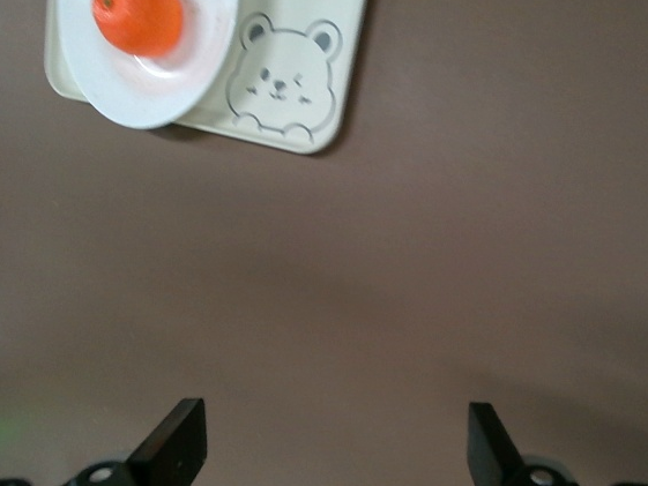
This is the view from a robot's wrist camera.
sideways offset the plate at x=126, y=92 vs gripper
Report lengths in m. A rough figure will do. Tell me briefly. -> 0.24 m to the left, approximately.
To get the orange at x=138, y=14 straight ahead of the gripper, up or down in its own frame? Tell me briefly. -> Move the gripper up.
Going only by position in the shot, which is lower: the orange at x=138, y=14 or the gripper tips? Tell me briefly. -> In the shot, the gripper tips appear lower than the orange at x=138, y=14.
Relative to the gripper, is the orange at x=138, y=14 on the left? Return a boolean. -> True
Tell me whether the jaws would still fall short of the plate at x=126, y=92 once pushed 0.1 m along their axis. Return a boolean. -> True
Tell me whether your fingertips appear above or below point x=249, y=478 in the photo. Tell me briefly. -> The fingertips appear above point x=249, y=478 in the photo.
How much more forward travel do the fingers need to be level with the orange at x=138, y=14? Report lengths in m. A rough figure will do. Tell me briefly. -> That'd be 0.25 m.
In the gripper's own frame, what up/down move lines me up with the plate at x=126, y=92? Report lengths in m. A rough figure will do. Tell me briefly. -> The gripper should go 0.19 m up.
